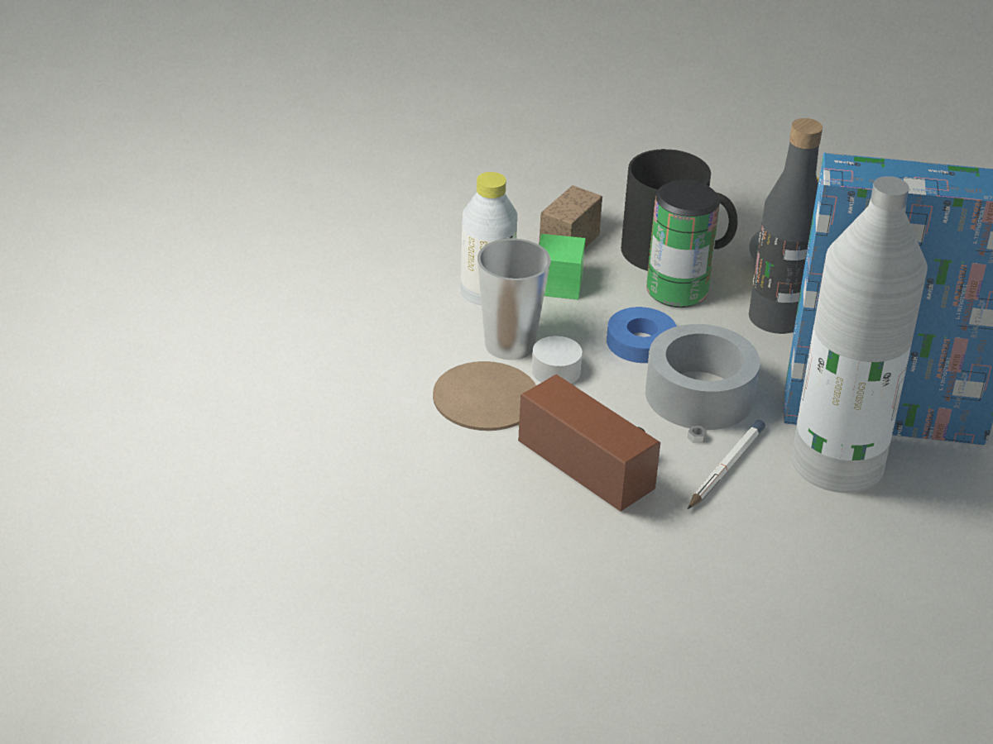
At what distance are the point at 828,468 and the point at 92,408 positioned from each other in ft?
2.308

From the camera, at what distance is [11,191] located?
212.0cm

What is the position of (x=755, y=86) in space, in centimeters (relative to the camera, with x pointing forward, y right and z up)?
(236.8, 32.5, 35.8)

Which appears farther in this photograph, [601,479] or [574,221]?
[574,221]

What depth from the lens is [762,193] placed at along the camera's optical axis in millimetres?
2173

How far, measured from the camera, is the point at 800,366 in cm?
179.9

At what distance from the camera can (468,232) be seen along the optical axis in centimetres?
193.5

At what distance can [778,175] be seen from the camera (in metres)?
2.204

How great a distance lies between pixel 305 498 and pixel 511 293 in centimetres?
29.3

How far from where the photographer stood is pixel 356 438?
1.804 metres

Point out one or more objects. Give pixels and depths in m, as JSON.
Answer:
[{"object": "bottle", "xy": [786, 233], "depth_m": 1.885}]

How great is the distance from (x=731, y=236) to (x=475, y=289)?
28.4 centimetres

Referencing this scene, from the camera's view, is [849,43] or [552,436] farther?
[849,43]

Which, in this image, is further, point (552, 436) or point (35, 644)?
point (552, 436)

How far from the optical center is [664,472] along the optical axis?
178.1 centimetres

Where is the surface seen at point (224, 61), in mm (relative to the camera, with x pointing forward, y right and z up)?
(2370, -340, 389)

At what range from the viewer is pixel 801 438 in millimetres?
1766

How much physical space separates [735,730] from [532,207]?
2.562 feet
